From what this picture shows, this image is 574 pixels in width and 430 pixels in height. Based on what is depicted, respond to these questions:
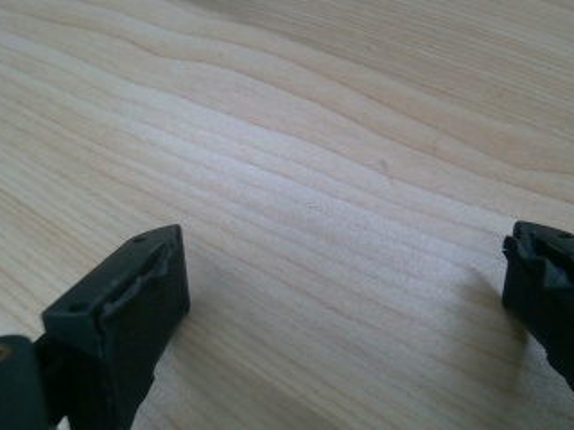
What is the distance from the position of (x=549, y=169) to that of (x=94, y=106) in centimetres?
15.3

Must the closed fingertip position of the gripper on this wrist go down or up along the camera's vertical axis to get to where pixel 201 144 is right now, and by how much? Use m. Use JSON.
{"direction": "up", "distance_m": 0.030}

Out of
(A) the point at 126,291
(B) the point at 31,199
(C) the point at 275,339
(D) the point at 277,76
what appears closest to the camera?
(A) the point at 126,291

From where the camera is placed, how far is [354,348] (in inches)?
3.76

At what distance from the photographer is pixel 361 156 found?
0.123 meters

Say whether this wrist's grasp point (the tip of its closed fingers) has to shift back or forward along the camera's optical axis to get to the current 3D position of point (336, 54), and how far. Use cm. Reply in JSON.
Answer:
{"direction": "forward", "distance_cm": 3.5}

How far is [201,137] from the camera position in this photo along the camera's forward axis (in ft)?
0.428

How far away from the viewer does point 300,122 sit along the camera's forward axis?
13.1cm

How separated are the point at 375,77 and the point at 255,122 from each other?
0.047m

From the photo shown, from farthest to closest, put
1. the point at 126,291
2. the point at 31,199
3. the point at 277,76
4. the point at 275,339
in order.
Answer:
1. the point at 277,76
2. the point at 31,199
3. the point at 275,339
4. the point at 126,291

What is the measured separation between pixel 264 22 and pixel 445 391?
0.146 metres

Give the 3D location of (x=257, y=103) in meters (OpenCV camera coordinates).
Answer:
(-0.010, -0.039, 0.137)

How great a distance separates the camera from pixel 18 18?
0.543 feet

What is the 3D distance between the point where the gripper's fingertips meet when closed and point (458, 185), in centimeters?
4.0

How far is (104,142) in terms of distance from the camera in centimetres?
13.2

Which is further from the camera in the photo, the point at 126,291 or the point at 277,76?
the point at 277,76

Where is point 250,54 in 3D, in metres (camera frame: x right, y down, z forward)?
(-0.014, -0.061, 0.149)

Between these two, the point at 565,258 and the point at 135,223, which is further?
the point at 135,223

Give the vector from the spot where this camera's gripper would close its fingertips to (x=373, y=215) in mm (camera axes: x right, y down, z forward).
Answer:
(9, -6, 1)

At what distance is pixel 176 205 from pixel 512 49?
0.137 metres

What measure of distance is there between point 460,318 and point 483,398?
1.9cm

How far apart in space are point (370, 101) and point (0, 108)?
0.422ft

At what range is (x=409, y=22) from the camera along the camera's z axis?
0.507 ft

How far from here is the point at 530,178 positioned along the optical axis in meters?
0.116

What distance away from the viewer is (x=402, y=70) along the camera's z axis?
0.463 ft

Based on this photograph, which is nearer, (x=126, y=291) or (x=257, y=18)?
(x=126, y=291)

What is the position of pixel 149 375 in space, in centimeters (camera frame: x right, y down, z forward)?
(-2.5, 2.9, 7.2)
